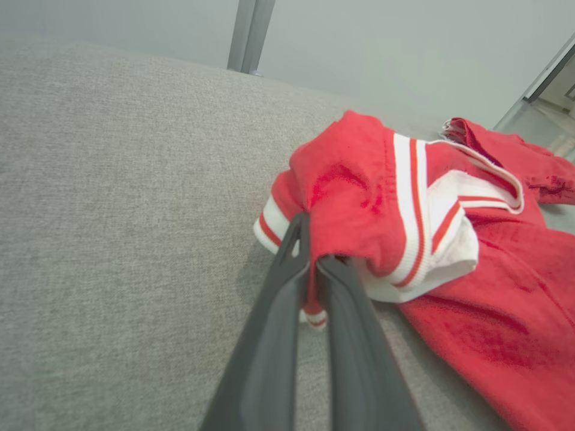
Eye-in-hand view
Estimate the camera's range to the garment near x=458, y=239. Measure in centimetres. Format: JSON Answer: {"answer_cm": 13.4}
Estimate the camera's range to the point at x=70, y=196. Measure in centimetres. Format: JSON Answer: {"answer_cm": 14.8}
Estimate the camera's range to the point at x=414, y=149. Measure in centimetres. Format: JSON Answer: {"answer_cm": 13.6}
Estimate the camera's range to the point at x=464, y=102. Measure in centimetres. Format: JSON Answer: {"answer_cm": 87.0}
